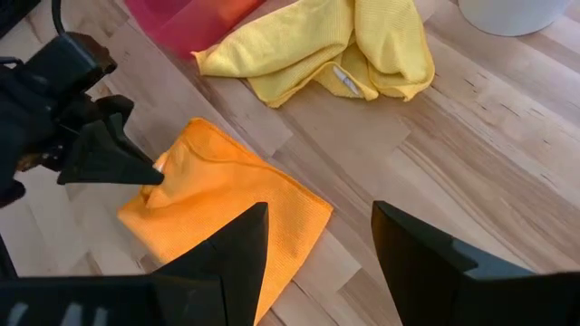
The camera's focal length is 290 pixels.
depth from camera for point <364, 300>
It's 0.260 m away.
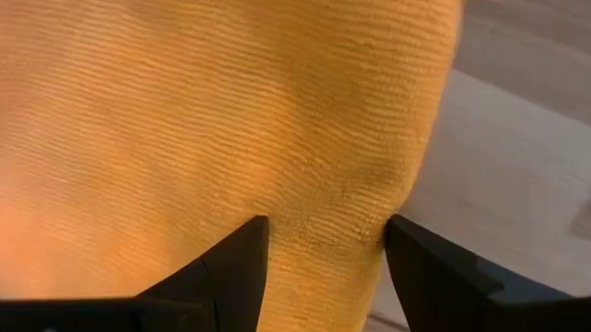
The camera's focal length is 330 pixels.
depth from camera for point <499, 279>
It's 0.064 m away.
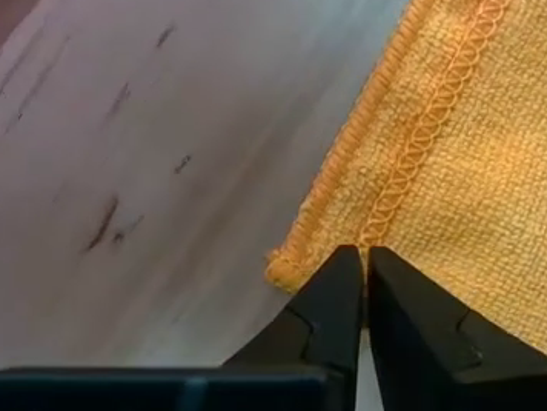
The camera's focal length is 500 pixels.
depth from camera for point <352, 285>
It's 0.082 m away.
